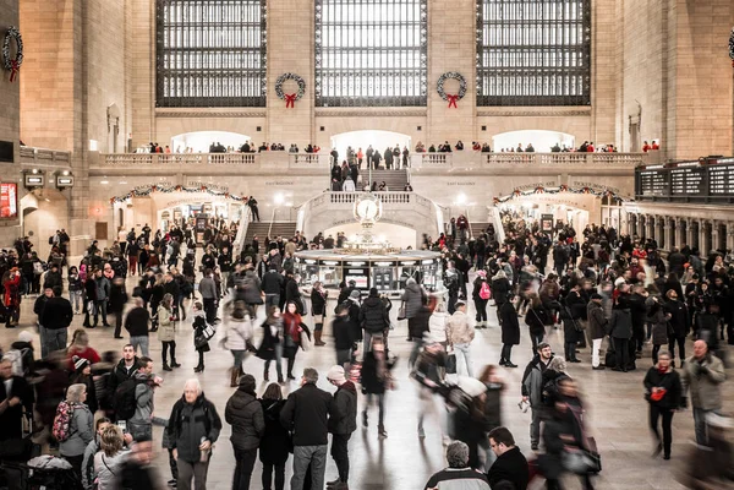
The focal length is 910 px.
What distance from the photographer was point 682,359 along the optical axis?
15336mm

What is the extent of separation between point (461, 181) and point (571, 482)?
101 ft

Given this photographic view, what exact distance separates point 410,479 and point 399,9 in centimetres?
4121

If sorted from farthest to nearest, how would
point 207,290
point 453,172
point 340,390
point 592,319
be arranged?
point 453,172
point 207,290
point 592,319
point 340,390

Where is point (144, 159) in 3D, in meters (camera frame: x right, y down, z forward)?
(-9.93, -3.80, 40.62)

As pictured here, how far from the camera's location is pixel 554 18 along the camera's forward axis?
157 feet

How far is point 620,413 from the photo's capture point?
12273 mm

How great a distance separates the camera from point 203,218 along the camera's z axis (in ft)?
123

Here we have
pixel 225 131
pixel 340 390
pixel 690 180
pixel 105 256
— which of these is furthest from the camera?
pixel 225 131

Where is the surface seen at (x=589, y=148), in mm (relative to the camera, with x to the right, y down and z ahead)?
(10180, -4403, 41656)

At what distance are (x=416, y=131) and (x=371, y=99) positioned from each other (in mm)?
2996

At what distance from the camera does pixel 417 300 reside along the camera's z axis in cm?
1641

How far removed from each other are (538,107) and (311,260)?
1061 inches

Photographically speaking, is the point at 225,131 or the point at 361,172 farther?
the point at 225,131

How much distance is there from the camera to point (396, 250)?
2547 cm

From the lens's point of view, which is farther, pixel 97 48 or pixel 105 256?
pixel 97 48

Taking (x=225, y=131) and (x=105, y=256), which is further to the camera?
(x=225, y=131)

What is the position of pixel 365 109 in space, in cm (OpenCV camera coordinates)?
(-10, -715, 4806)

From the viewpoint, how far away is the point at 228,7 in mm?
48094

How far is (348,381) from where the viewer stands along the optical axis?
929 centimetres

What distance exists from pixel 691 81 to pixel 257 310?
81.2ft

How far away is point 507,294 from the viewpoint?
17.8 meters

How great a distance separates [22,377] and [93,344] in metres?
8.11
